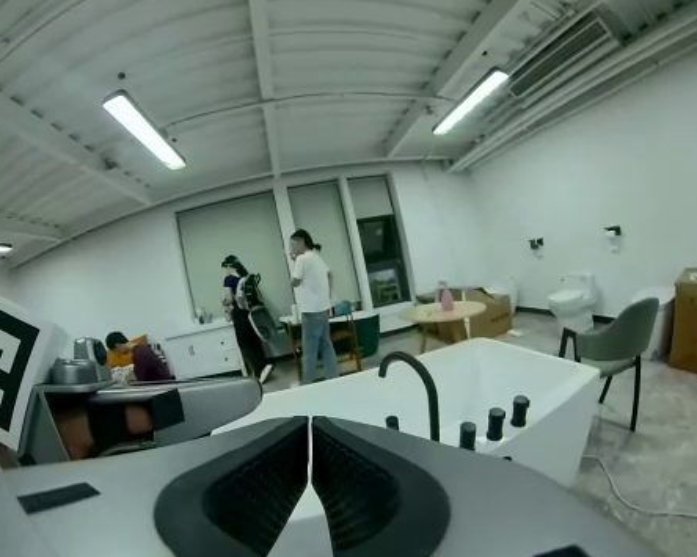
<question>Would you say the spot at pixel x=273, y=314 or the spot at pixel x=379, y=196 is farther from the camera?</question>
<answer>The spot at pixel x=379, y=196, I'd say.</answer>
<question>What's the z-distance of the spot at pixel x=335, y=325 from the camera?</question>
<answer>The camera is 8.5 ft from the spot at pixel x=335, y=325.</answer>
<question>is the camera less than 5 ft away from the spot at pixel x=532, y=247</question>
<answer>nope</answer>
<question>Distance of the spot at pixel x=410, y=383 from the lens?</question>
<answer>Depth: 3.7 ft.</answer>
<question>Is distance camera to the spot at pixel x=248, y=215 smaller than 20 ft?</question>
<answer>yep</answer>
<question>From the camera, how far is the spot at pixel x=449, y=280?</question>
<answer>Depth: 11.9 ft.</answer>
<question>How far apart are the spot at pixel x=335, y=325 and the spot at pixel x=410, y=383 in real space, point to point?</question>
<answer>roughly 5.0 ft</answer>
